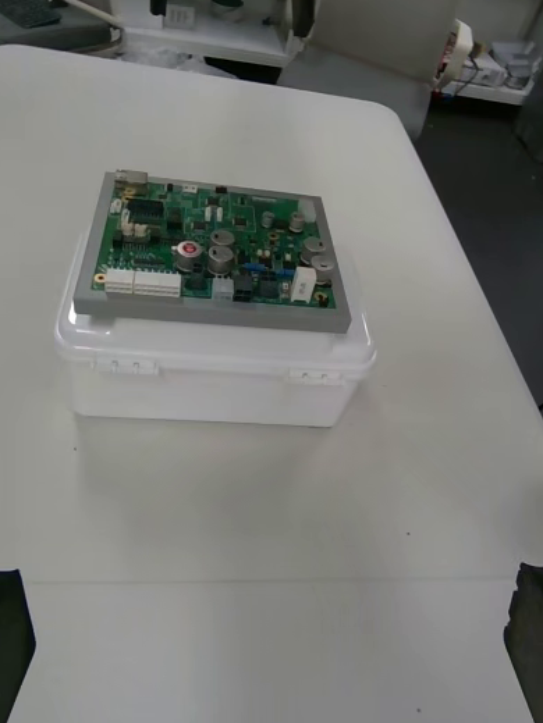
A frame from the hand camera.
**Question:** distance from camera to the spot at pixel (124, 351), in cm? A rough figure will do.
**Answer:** Looks like 40 centimetres.

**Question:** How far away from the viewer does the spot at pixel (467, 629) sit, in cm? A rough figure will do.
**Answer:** Close to 41 centimetres.

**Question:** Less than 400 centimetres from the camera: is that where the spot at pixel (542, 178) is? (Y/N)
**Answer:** Y.

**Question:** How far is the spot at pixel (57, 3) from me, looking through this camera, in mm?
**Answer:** That's 1634 millimetres.

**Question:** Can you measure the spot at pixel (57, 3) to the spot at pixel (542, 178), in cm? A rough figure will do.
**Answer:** Close to 211 centimetres.

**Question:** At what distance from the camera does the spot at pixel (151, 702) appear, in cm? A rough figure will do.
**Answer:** Its depth is about 35 centimetres.

